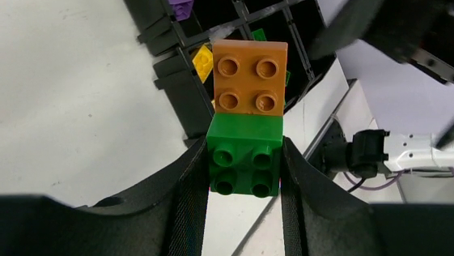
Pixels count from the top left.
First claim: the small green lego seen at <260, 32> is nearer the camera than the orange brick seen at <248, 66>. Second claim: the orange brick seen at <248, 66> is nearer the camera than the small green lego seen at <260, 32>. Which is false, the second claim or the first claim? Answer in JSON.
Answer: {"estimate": "the first claim"}
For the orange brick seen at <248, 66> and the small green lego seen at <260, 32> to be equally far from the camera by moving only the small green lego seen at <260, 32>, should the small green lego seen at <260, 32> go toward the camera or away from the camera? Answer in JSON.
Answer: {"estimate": "toward the camera"}
